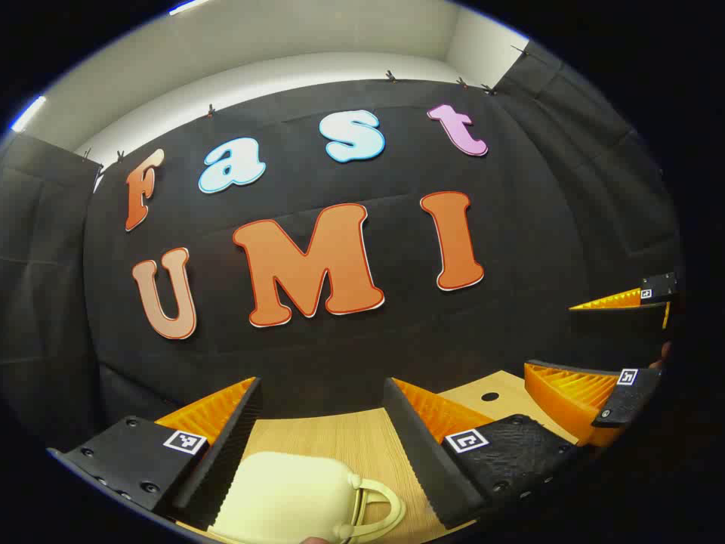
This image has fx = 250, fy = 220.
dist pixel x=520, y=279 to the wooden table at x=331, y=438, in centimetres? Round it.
88 cm
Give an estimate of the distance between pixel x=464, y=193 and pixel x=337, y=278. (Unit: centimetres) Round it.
55 cm
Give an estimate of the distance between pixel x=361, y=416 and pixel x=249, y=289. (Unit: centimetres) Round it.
60 cm
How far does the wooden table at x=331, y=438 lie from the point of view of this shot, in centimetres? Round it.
54 cm
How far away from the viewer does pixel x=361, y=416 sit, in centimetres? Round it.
68 cm
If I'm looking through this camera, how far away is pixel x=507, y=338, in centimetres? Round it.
77 cm
